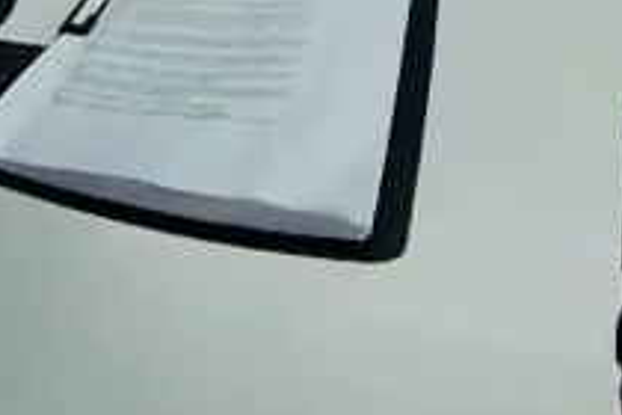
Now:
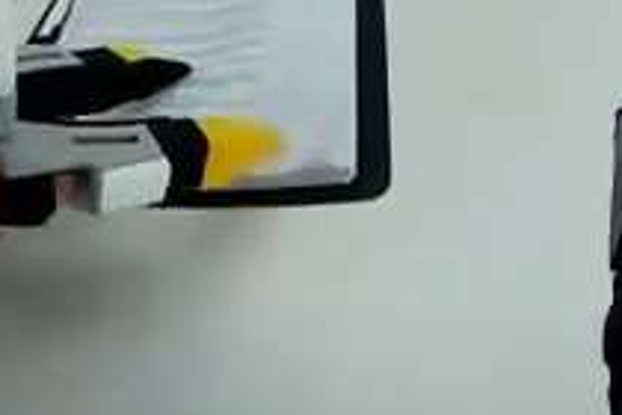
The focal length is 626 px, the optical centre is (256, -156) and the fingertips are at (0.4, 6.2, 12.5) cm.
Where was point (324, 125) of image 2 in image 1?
[347, 167]
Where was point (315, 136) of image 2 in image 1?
[336, 178]
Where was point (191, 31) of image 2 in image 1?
[227, 36]
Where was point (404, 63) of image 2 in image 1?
[444, 107]
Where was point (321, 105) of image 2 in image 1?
[348, 141]
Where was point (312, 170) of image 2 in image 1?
[327, 219]
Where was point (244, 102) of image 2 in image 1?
[270, 121]
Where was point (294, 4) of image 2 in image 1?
[339, 21]
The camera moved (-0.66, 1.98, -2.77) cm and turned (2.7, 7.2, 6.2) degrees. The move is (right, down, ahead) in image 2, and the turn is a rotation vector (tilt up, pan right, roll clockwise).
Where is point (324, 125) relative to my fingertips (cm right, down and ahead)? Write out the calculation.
In image 1: (347, 167)
Lens distortion: too large to triangulate
Depth ≈ 26.6 cm
Right of the camera ≈ 3.1 cm
Down from the camera ≈ 13.0 cm
From the fingertips = (right, down, depth) - fingertips = (3.1, 13.0, 26.6) - (0.4, 6.2, 12.5) = (2.7, 6.8, 14.1) cm
Would the fingertips close on that exact spot? no
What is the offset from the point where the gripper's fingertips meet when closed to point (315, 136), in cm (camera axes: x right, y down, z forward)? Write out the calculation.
In image 1: (336, 178)
Lens distortion: too large to triangulate
Depth ≈ 26.1 cm
Right of the camera ≈ 2.7 cm
Down from the camera ≈ 13.3 cm
From the fingertips = (right, down, depth) - fingertips = (2.7, 13.3, 26.1) - (0.4, 6.2, 12.5) = (2.3, 7.1, 13.6) cm
Would the fingertips close on that exact spot? no
